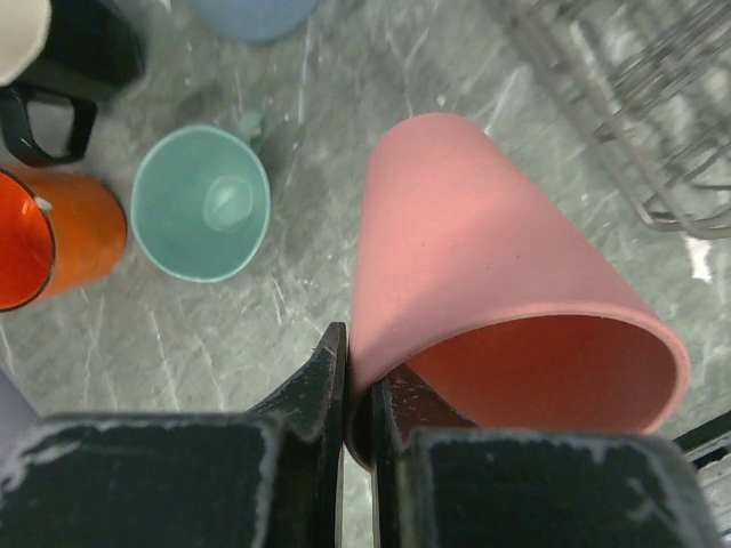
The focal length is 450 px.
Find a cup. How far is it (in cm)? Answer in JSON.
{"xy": [201, 202], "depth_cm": 32.7}
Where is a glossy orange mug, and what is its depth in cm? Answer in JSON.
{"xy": [62, 222], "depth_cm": 26.2}
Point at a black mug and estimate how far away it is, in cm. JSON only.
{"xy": [70, 51], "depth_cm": 23.1}
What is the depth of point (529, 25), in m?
0.30
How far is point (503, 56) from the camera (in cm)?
30.8
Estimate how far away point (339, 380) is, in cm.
8.9
